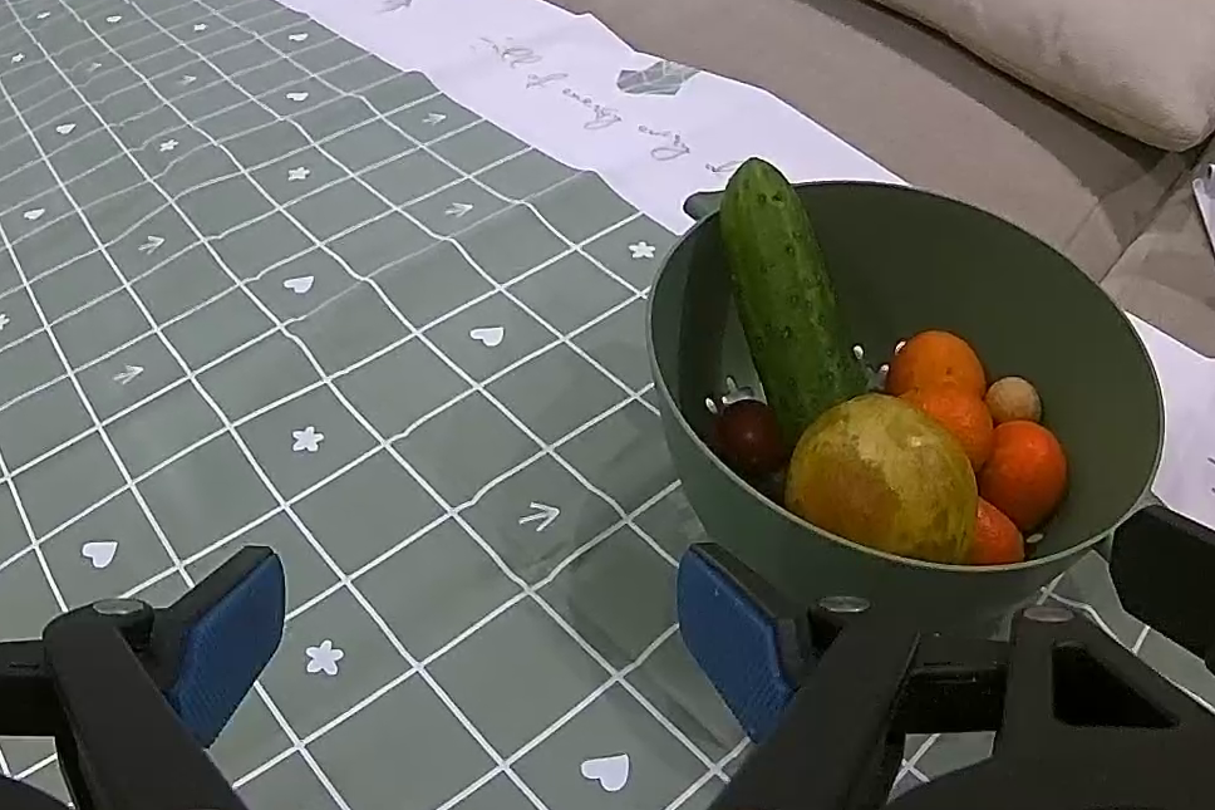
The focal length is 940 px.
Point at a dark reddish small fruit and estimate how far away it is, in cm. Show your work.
Pixel: (736, 422)
Edge pixels: (731, 403), (767, 476)
Span in pixels = √((767 − 731)² + (476 − 403)²) = 81 px
True span ≈ 3.1 cm
Depth = focal length × true span ÷ span in pixels = 940 × 3.1 ÷ 81 = 36.0 cm
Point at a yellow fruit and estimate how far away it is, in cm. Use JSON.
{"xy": [875, 474], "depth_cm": 25.9}
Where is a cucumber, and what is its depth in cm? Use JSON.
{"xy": [785, 291], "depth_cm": 32.7}
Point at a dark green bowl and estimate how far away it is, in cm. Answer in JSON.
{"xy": [910, 258], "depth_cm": 37.8}
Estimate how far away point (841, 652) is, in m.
0.087
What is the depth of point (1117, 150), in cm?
54.7
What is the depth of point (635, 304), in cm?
44.6
